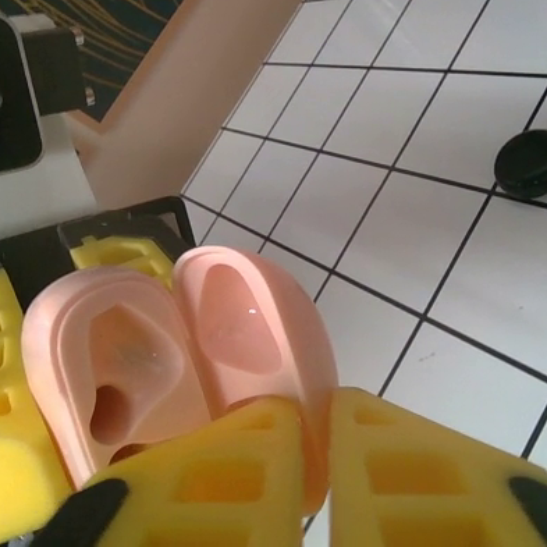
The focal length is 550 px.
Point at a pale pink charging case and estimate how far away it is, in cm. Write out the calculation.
Location: (132, 362)
Edges: (24, 351), (334, 387)
Span in pixels = sqrt((334 - 24)**2 + (387 - 351)**2) = 312 px
Actual span ~ 4.9 cm
Distance from the camera = focal length * actual span / span in pixels = 550 * 4.9 / 312 = 8.6 cm
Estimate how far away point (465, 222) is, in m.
0.389
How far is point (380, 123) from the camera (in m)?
0.502
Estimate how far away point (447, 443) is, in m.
0.070
